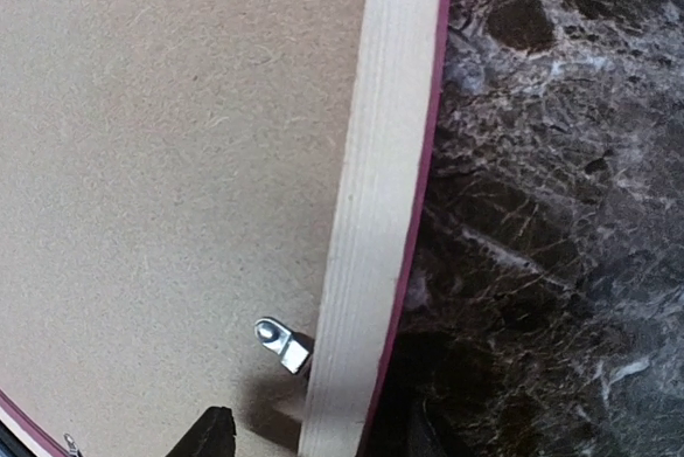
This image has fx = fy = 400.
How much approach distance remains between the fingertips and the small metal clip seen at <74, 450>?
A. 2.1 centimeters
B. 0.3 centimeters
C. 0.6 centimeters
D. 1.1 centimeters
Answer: A. 2.1 centimeters
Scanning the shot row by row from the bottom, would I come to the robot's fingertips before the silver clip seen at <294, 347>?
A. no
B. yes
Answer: B. yes
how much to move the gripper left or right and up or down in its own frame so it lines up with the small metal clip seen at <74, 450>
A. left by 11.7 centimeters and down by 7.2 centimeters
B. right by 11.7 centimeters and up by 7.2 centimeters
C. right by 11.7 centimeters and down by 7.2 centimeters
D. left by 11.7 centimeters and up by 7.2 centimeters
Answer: A. left by 11.7 centimeters and down by 7.2 centimeters
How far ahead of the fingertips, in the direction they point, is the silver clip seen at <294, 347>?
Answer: 1.1 centimeters
